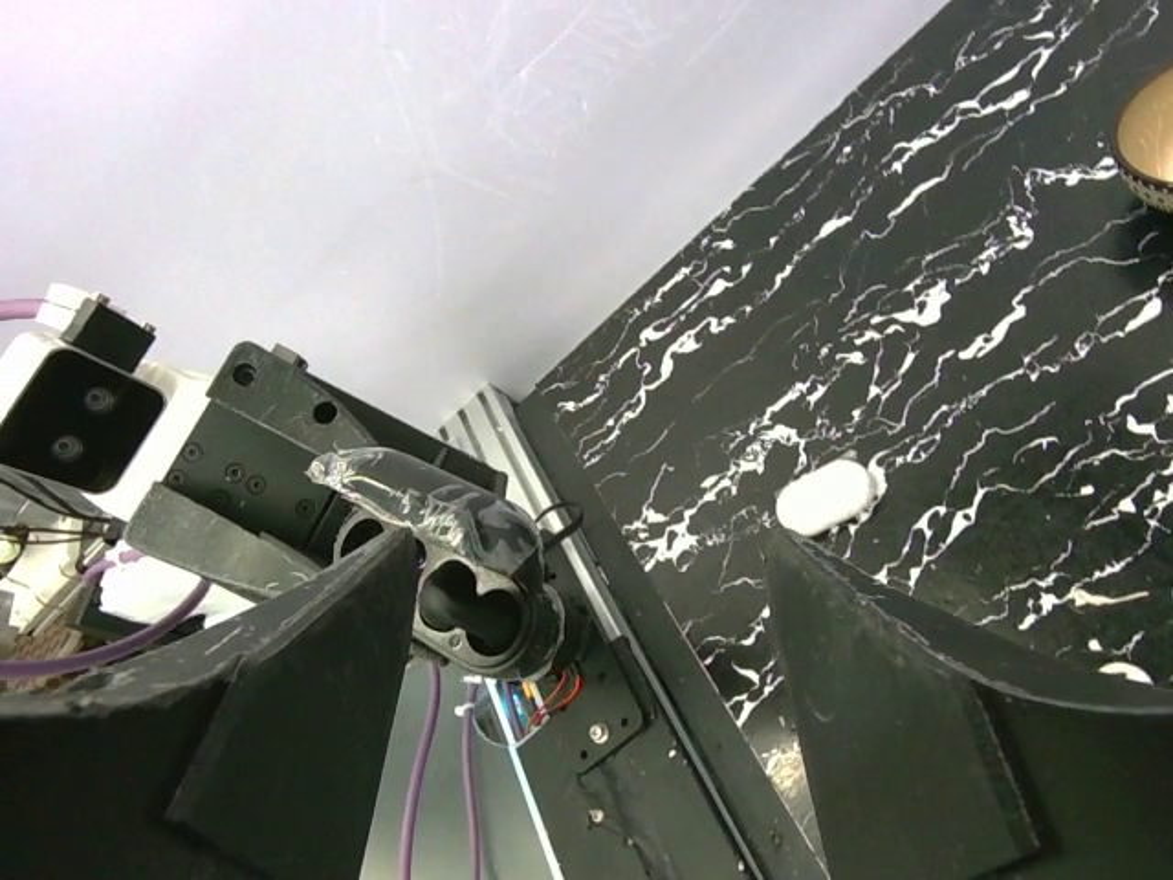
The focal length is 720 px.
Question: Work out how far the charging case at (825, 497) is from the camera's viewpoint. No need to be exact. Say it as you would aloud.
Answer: Forty-nine centimetres

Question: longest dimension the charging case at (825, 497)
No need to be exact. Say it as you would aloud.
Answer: Seven centimetres

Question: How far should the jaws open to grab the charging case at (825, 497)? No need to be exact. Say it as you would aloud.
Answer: Four centimetres

